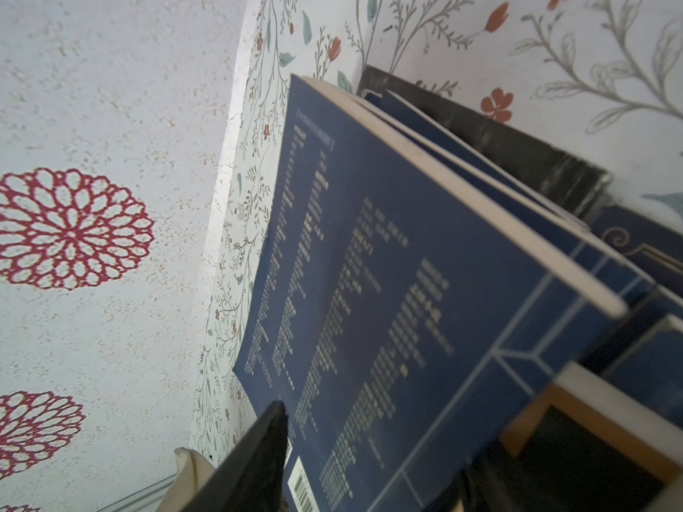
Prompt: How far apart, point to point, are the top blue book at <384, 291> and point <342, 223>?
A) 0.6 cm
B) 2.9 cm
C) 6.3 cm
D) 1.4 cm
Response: B) 2.9 cm

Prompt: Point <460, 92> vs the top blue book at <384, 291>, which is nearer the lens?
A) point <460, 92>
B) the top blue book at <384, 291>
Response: B) the top blue book at <384, 291>

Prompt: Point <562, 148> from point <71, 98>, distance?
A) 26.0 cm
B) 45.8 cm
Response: B) 45.8 cm

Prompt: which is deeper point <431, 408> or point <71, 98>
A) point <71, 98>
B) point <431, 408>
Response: A) point <71, 98>

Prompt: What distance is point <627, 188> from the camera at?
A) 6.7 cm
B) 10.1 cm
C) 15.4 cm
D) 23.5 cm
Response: B) 10.1 cm

